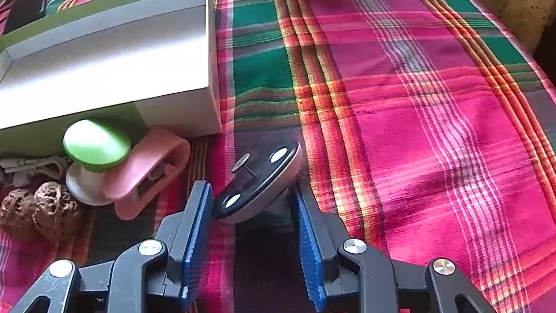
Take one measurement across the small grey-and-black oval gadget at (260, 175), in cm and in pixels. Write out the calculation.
True span ~ 4.2 cm
Opposite edges: (216, 217), (299, 141)
Span in the image = sqrt((299 - 216)**2 + (217 - 141)**2) = 113 px
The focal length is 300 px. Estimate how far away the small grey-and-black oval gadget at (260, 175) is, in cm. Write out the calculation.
Depth = focal length * true span / span in the image = 300 * 4.2 / 113 = 11.2 cm
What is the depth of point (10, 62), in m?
0.257
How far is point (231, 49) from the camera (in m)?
0.215
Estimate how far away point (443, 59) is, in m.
0.184
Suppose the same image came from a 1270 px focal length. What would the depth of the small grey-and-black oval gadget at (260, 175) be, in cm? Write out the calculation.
Depth = focal length * true span / span in the image = 1270 * 4.2 / 113 = 47.2 cm
